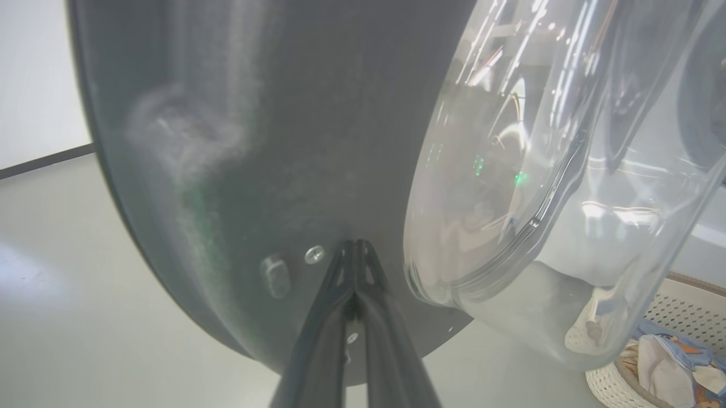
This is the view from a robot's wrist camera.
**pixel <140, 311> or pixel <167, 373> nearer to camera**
pixel <167, 373>

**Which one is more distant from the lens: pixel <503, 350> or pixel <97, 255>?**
pixel <97, 255>

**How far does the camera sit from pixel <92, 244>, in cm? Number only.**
80.7

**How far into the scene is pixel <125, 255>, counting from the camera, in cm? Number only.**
76.4

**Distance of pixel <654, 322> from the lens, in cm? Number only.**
50.1

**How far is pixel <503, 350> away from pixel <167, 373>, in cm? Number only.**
67.2

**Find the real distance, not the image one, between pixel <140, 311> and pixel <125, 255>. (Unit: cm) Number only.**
22.9

